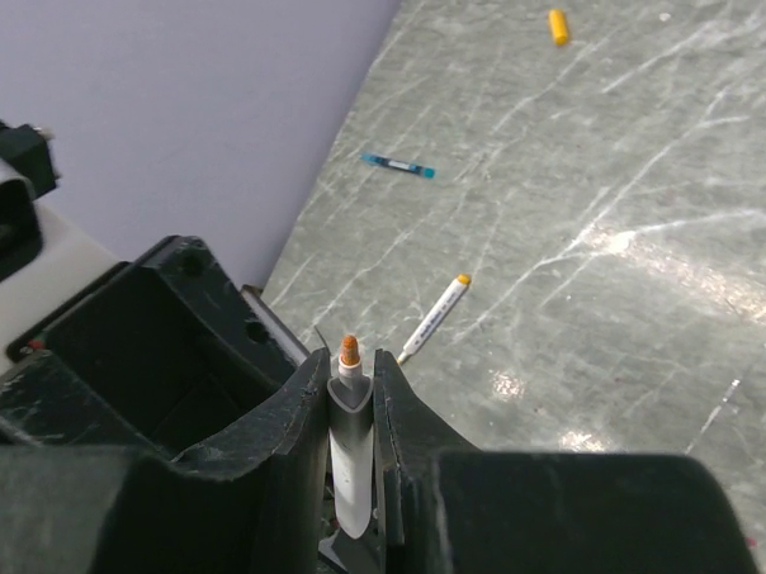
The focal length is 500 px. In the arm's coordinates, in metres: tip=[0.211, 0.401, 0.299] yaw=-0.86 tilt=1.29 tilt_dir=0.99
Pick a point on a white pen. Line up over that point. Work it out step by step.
White pen: at (457, 288)
Spot straight below the gripper: (649, 416)
Error right in the image ≈ -0.143 m
Error up in the image ≈ 0.124 m
Image right, in the arm's axes = (cos(yaw), sin(yaw)) = (cos(-0.86), sin(-0.86)) = (0.652, -0.758)
Image up, in the arm's axes = (-sin(yaw), cos(yaw)) = (0.758, 0.652)
Move = error right * image right + error up * image up = -0.143 * (0.652, -0.758) + 0.124 * (0.758, 0.652) = (0.001, 0.189) m
New position = tip + move = (0.211, 0.401) + (0.001, 0.189) = (0.212, 0.590) m
Length of the move = sqrt(0.001^2 + 0.189^2) = 0.189 m
Lined up before the move (within 0.02 m)? 0.189 >= 0.02, so no
